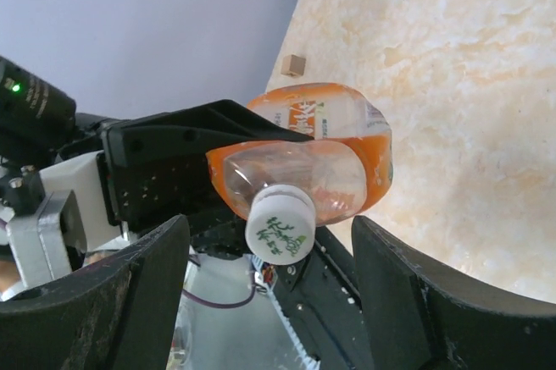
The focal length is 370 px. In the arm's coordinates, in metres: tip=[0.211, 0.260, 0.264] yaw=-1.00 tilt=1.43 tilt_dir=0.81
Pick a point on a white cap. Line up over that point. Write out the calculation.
White cap: at (281, 217)
Going straight down, the gripper lands at: (288, 223)
Gap right in the image: about 0.000 m
Gap up in the image: about 0.001 m
Image right, in the arm's axes = (cos(yaw), sin(yaw)) = (cos(-1.00), sin(-1.00)) = (0.540, -0.841)
Image up, in the arm's axes = (-sin(yaw), cos(yaw)) = (0.841, 0.540)
Move = gap right * image right + gap up * image up = 0.000 * (0.540, -0.841) + 0.001 * (0.841, 0.540) = (0.001, 0.001) m
Goal = tip + move = (0.211, 0.260) + (0.001, 0.001) = (0.212, 0.261) m
Length of the move = sqrt(0.001^2 + 0.001^2) = 0.001 m
Lined up before the move (within 0.02 m)? 0.001 < 0.02, so yes
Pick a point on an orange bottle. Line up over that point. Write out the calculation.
Orange bottle: at (294, 187)
Going straight down, the gripper lands at: (288, 223)
Gap right in the image: about -0.009 m
Gap up in the image: about 0.020 m
Image right, in the arm's axes = (cos(yaw), sin(yaw)) = (cos(-1.00), sin(-1.00)) = (0.540, -0.841)
Image up, in the arm's axes = (-sin(yaw), cos(yaw)) = (0.841, 0.540)
Move = gap right * image right + gap up * image up = -0.009 * (0.540, -0.841) + 0.020 * (0.841, 0.540) = (0.012, 0.018) m
Goal = tip + move = (0.211, 0.260) + (0.012, 0.018) = (0.223, 0.278) m
Length of the move = sqrt(0.012^2 + 0.018^2) = 0.022 m
Lined up before the move (within 0.02 m)? 0.022 >= 0.02, so no
